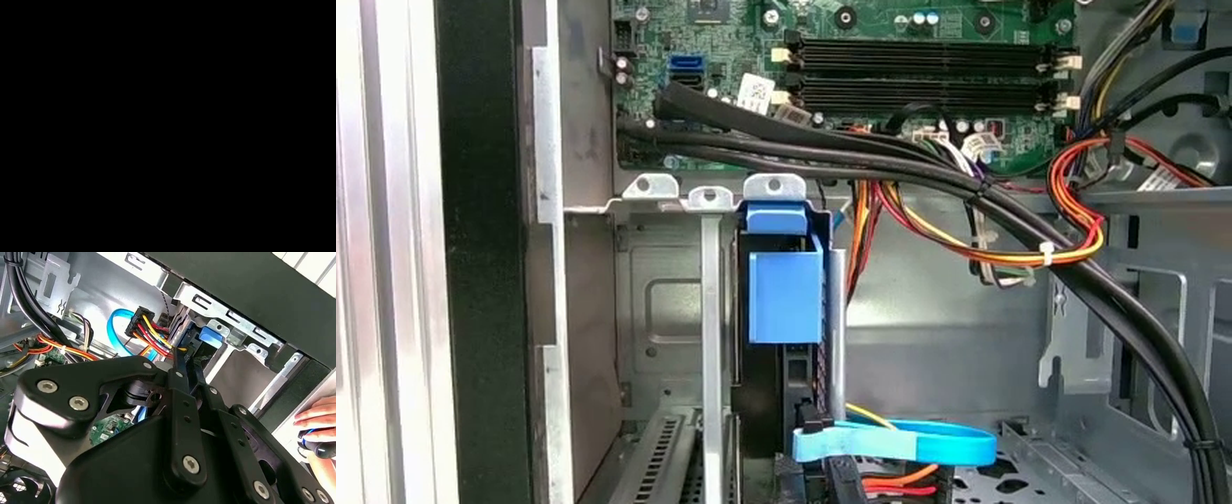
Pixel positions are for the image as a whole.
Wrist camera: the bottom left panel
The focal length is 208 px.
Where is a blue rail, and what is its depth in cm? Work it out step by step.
Location: (212, 335)
Opposite edges: (200, 332), (222, 343)
Size in pixels = √((222 − 200)² + (343 − 332)²) = 25 px
Real size ≈ 1.8 cm
Distance from the camera = focal length × real size ÷ size in pixels = 208 × 1.8 ÷ 25 = 15.0 cm
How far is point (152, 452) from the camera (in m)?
0.070
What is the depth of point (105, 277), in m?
0.279
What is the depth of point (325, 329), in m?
0.134
